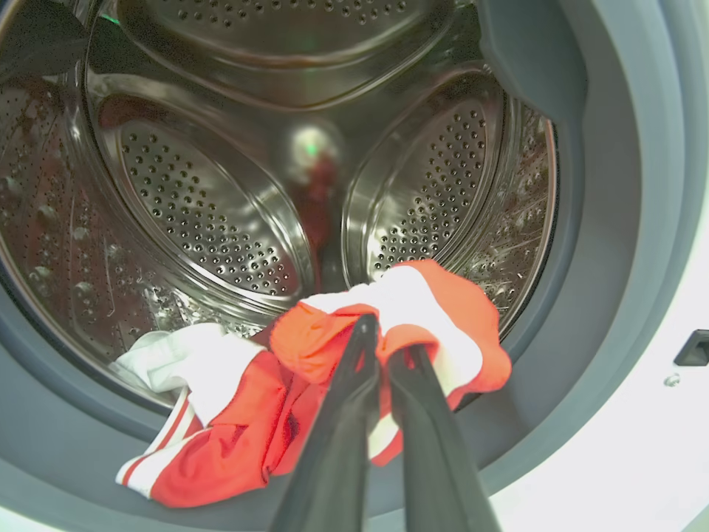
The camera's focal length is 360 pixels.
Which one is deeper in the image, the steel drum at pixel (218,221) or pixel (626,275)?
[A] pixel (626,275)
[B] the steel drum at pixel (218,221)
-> B
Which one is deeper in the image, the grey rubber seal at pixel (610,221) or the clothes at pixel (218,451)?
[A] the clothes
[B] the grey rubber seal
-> A
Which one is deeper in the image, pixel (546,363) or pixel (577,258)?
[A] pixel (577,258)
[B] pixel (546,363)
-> B
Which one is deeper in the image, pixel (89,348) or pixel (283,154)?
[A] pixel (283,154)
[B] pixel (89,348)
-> A
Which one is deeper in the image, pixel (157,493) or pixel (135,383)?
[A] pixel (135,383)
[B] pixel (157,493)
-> A
